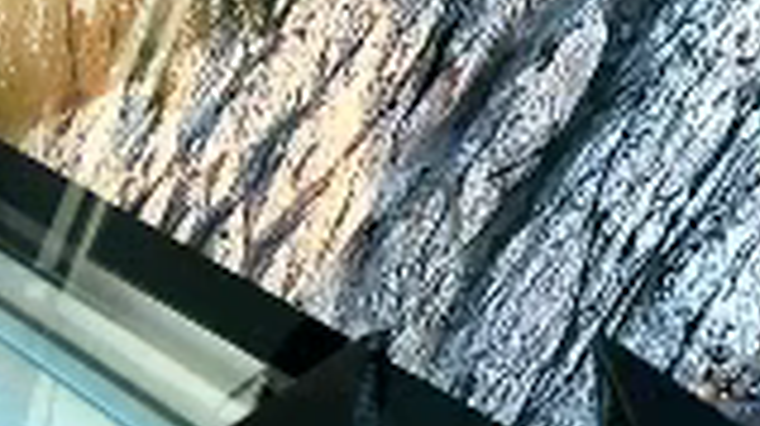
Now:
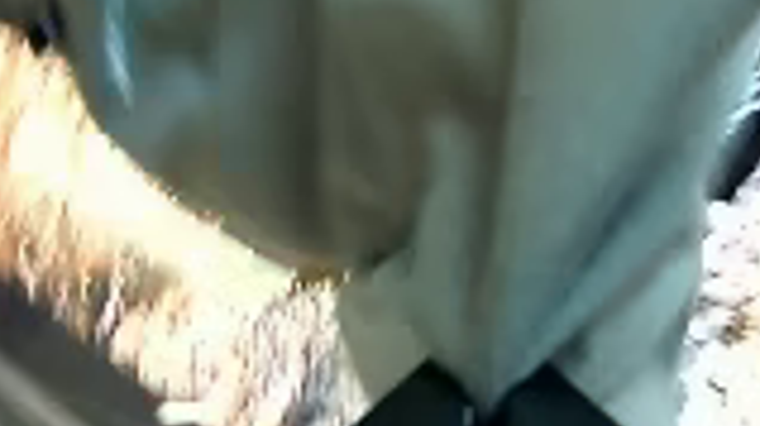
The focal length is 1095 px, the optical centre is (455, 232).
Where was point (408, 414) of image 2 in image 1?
on the gripper
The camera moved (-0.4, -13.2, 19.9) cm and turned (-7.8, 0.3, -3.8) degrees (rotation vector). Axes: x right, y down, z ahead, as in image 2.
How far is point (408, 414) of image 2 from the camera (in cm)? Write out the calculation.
Same point in image 1: it moves with the camera, so can't triangulate
Depth by eye ≈ 13.3 cm
